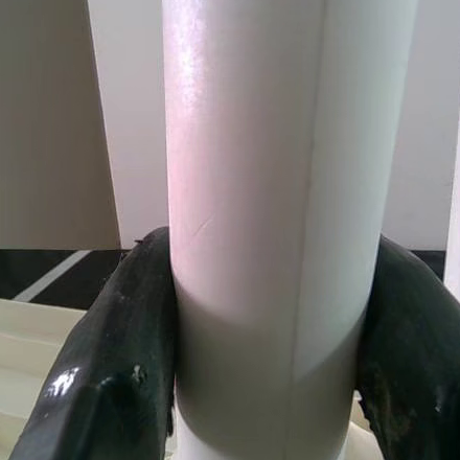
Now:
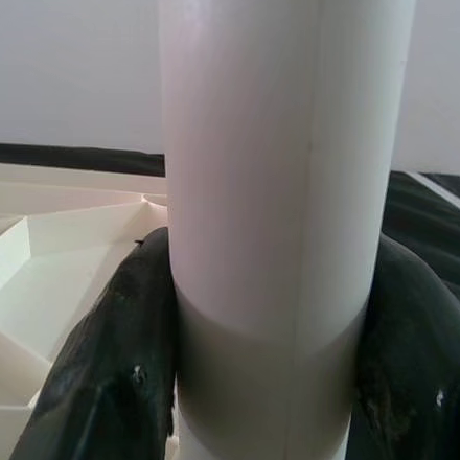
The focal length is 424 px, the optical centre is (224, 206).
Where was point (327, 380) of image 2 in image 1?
on the gripper
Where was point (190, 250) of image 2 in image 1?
moved
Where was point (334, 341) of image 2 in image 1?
on the gripper
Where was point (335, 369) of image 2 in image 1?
on the gripper
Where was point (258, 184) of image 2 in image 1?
moved
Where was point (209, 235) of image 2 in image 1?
moved
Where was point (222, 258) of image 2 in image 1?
moved
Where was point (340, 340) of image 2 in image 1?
on the gripper
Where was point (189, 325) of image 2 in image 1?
on the gripper
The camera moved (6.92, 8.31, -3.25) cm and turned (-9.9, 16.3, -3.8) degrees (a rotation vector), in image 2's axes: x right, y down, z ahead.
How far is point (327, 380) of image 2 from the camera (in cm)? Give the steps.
Same point in image 1: it moves with the camera, so can't triangulate
Estimated depth: about 6.7 cm
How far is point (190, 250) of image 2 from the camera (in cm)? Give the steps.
Same point in image 1: it moved, so can't triangulate
Estimated depth: about 6.4 cm
